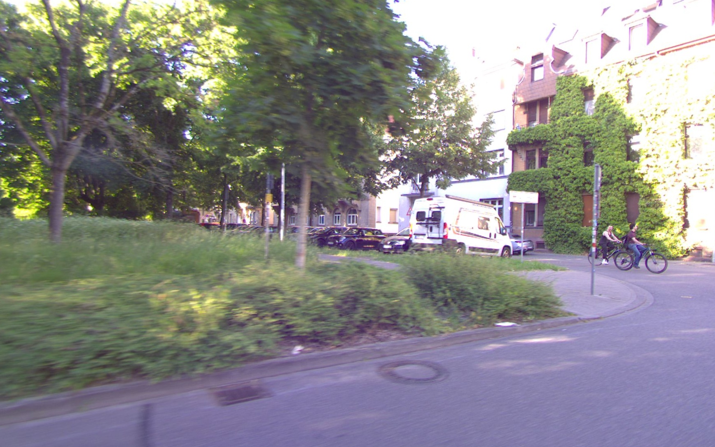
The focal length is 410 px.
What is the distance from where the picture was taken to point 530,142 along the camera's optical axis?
2885cm

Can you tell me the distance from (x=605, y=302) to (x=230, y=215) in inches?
2958

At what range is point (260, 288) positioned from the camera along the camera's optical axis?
16.8 ft

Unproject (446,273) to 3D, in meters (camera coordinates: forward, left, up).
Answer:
(7.12, -1.57, -0.84)

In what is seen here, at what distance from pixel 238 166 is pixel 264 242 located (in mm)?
9678

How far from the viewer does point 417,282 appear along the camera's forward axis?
742cm

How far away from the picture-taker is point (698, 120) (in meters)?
21.3

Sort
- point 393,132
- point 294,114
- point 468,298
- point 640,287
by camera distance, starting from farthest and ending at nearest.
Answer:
point 640,287
point 468,298
point 393,132
point 294,114

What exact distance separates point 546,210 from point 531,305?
23.4 meters

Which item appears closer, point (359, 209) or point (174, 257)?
point (174, 257)

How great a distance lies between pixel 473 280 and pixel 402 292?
1.99 meters

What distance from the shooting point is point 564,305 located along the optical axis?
765 cm

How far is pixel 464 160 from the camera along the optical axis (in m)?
21.8

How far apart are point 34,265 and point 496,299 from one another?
9.23 meters

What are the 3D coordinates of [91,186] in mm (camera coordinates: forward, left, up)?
(28021, 18138, 2459)

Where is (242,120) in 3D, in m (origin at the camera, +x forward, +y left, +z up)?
(5.74, 1.61, 1.39)

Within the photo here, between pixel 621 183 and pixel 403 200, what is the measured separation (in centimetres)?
1928

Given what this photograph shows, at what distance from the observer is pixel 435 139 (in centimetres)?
2051

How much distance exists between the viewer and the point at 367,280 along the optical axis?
17.5 ft

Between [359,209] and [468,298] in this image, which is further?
[359,209]

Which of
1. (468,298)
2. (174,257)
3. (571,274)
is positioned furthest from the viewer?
(571,274)

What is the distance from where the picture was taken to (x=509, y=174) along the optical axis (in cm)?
2927
